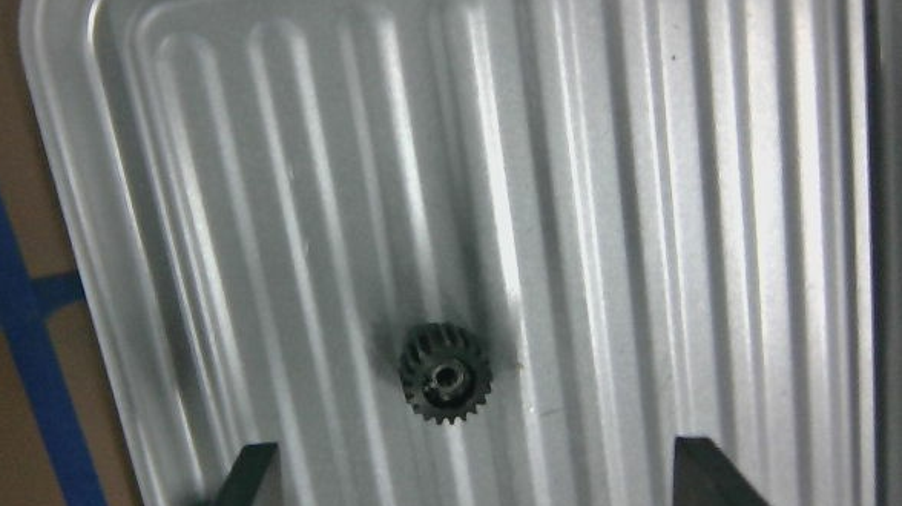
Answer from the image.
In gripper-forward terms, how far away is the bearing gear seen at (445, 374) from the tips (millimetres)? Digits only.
14
